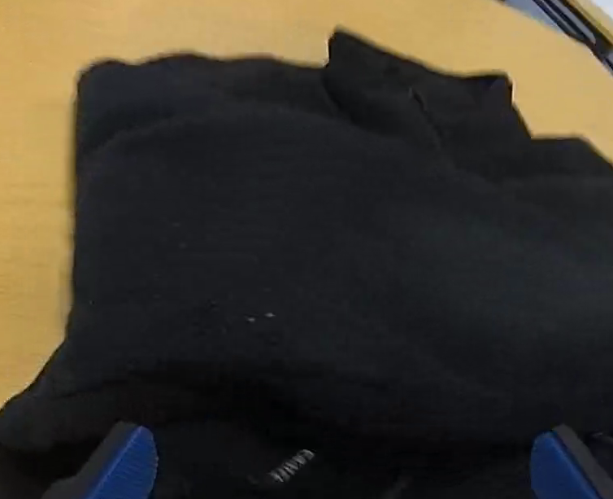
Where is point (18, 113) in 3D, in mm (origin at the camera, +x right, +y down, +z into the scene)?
(-180, -87, 266)

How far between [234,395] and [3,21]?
35.4cm

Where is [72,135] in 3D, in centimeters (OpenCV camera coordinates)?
(-13.9, -6.9, 26.9)

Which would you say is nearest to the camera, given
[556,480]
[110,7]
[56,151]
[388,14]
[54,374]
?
[556,480]

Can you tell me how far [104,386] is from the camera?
0.164 m

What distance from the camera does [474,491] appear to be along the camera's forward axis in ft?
0.658

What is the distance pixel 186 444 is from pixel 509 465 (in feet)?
0.503

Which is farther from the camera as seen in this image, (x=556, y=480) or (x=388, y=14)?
(x=388, y=14)

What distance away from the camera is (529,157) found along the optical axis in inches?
15.34

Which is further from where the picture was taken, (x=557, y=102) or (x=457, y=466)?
(x=557, y=102)

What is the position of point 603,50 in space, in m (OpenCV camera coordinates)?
(1.067, -0.755, 1.499)

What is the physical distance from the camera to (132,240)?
203mm

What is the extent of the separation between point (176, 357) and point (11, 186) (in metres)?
0.148

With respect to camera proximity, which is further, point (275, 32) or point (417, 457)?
point (275, 32)

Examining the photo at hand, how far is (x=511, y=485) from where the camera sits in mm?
207

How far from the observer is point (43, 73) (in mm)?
296

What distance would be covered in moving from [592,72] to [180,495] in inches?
38.08

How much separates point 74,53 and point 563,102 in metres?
0.598

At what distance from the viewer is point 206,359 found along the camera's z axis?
174 mm

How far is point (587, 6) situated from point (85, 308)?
2078mm

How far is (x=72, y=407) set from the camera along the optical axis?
0.515 feet

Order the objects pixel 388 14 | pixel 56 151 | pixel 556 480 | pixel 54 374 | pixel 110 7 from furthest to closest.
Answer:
pixel 388 14 > pixel 110 7 > pixel 56 151 > pixel 54 374 > pixel 556 480

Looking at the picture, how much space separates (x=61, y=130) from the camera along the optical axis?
26.9 centimetres
